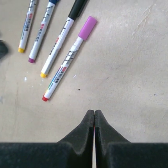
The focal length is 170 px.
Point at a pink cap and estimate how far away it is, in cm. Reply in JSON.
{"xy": [87, 28], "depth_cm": 22.7}
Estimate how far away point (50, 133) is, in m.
0.28
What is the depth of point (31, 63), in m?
0.29
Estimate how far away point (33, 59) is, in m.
0.28
